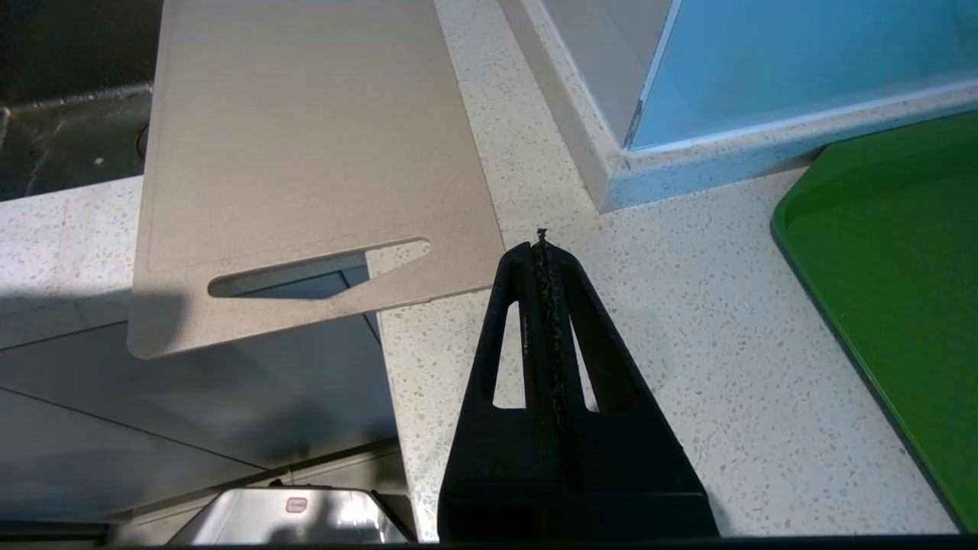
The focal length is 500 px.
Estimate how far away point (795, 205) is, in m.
0.343
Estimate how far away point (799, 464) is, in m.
0.270
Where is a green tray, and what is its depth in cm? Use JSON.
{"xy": [874, 224], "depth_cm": 34.4}
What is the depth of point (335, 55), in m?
0.444
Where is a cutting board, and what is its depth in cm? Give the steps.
Pixel: (314, 166)
Edges: (144, 179), (484, 179)
Apparent size = 484 - 144 = 340 px
True size ≈ 26.4 cm
Depth = focal length · true size / apparent size = 500 · 26.4 / 340 = 38.8 cm
